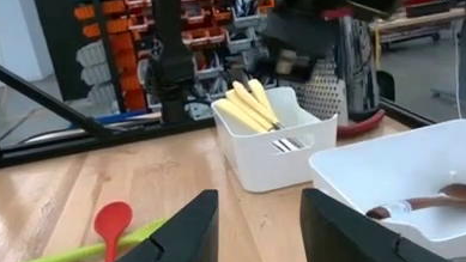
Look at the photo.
**When the red spoon at [114, 215] is pulled away from the brown wooden spoon at [460, 195], which side of the red spoon at [114, 215] goes first, left or right?**
left

**Would a robot be mistaken if it reported that the brown wooden spoon at [460, 195] appears right of the red spoon at [114, 215] in the camera image?**
no

